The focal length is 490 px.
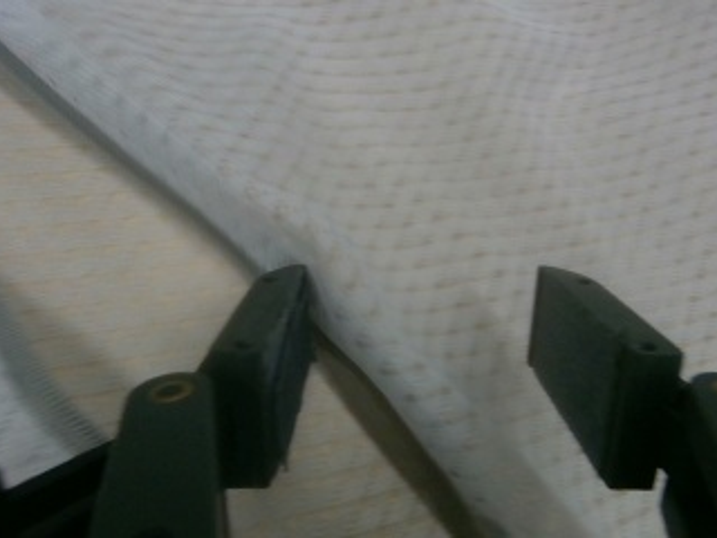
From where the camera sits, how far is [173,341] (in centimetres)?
9.3

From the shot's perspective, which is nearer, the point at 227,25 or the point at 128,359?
the point at 128,359

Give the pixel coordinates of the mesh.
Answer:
[429, 281]

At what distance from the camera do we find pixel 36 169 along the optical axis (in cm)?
11.0

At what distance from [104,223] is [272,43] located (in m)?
0.07

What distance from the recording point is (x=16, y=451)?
0.08 metres

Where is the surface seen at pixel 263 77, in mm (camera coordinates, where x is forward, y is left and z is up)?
(126, 24, 49)

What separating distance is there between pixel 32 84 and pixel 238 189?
0.170 feet

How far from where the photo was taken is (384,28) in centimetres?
14.0

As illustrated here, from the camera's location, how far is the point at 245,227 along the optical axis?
3.95 inches

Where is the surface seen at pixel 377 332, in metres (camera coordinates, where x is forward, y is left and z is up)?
(0.095, -0.004, -0.012)

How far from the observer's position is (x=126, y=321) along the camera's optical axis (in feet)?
0.30

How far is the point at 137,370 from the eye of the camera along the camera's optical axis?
9.1 cm

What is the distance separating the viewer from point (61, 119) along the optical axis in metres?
0.11

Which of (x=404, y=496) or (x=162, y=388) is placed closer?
(x=162, y=388)

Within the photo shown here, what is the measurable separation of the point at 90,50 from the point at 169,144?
1.13 inches

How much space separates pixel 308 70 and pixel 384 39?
0.02m
